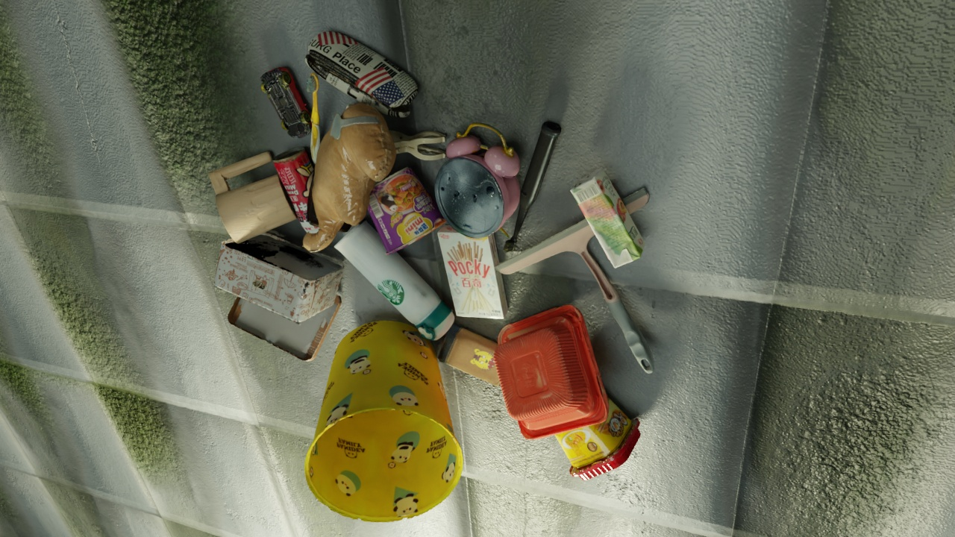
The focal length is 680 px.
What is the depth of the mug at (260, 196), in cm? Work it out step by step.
Opposite edges: (236, 162), (264, 233)
Physical size ≈ 12.2 cm
Size in the image = √((264 − 236)² + (233 − 162)²) = 76 px
Distance = focal length × physical size ÷ size in the image = 680 × 12.2 ÷ 76 = 109.2 cm
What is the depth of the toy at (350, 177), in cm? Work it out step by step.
Opposite edges: (380, 113), (304, 247)
Physical size ≈ 21.3 cm
Size in the image = √((380 − 304)² + (247 − 113)²) = 154 px
Distance = focal length × physical size ÷ size in the image = 680 × 21.3 ÷ 154 = 94.1 cm
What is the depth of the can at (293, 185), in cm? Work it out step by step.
Opposite edges: (287, 152), (316, 232)
Physical size ≈ 13.5 cm
Size in the image = √((316 − 287)² + (232 − 152)²) = 85 px
Distance = focal length × physical size ÷ size in the image = 680 × 13.5 ÷ 85 = 108.0 cm
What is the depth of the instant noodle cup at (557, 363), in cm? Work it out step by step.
Opposite edges: (531, 315), (565, 431)
Physical size ≈ 18.3 cm
Size in the image = √((565 − 531)² + (431 − 315)²) = 121 px
Distance = focal length × physical size ÷ size in the image = 680 × 18.3 ÷ 121 = 102.8 cm
